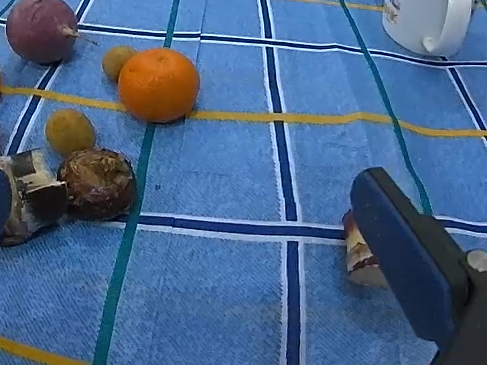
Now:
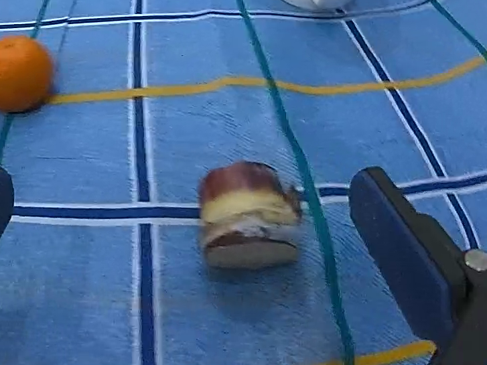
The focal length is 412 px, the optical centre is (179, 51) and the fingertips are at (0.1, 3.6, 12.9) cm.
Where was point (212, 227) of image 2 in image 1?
[361, 249]
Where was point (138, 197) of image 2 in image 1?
[285, 216]
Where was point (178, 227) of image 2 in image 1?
[320, 246]
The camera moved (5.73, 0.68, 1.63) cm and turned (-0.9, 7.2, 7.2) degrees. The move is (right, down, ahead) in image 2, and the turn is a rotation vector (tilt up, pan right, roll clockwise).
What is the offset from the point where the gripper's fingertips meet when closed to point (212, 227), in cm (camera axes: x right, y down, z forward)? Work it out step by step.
Match in image 1: (361, 249)
Lens distortion: too large to triangulate
Depth by eye ≈ 14.0 cm
Right of the camera ≈ 1.2 cm
Down from the camera ≈ 6.4 cm
Offset = (right, down, depth) - fingertips = (1.2, 6.4, 14.0) - (0.1, 3.6, 12.9) = (1.1, 2.8, 1.1) cm
Is that point where the fingertips would close? no
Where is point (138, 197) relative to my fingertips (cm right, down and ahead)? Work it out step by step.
Match in image 1: (285, 216)
Lens distortion: too large to triangulate
Depth by eye ≈ 18.0 cm
Right of the camera ≈ -1.9 cm
Down from the camera ≈ 6.7 cm
Offset = (right, down, depth) - fingertips = (-1.9, 6.7, 18.0) - (0.1, 3.6, 12.9) = (-2.0, 3.1, 5.1) cm
Is that point where the fingertips would close? no
